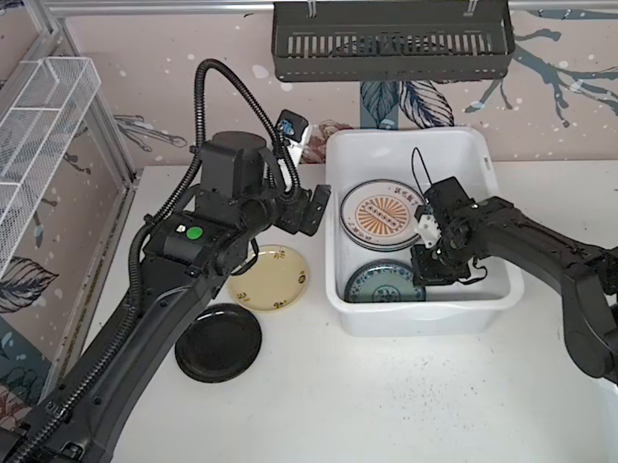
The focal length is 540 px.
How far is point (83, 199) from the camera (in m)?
1.124
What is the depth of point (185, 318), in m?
0.509
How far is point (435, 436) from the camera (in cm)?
85.5
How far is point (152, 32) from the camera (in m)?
1.016
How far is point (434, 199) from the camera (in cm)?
87.3
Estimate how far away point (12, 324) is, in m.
0.885
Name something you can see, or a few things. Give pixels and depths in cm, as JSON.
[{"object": "black hanging wire basket", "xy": [342, 41], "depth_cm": 108.1}]
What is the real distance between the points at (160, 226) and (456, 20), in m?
0.648
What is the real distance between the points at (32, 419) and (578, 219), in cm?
103.1
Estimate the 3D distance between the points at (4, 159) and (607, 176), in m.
1.167
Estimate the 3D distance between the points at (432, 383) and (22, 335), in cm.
69.5
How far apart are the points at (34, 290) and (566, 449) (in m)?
0.932
